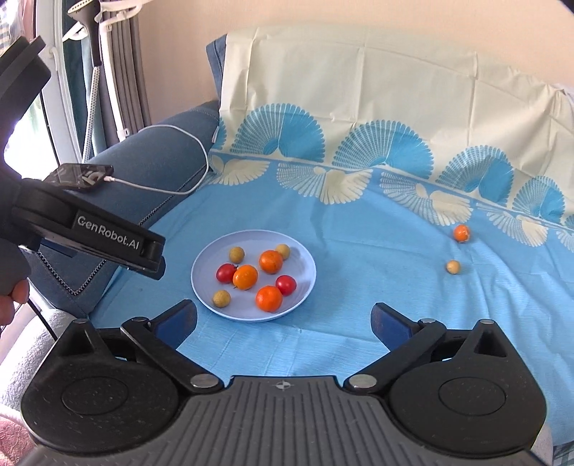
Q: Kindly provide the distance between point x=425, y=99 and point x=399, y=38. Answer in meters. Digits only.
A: 0.177
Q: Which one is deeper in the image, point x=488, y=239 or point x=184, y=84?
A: point x=184, y=84
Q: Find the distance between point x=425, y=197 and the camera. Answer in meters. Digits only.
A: 0.598
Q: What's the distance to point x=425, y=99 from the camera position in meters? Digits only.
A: 0.548
